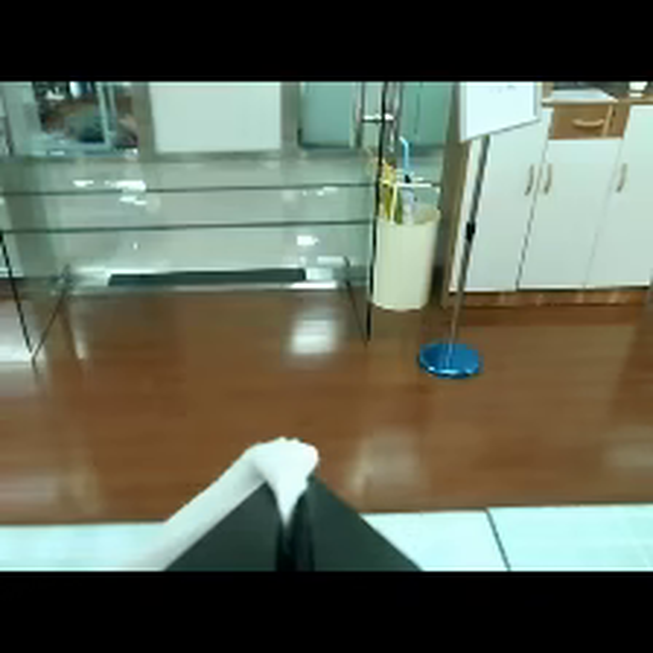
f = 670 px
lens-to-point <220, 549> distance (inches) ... 5.5
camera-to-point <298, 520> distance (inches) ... 6.9
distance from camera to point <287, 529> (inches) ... 6.9
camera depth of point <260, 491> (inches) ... 6.9
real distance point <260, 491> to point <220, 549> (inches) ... 1.5
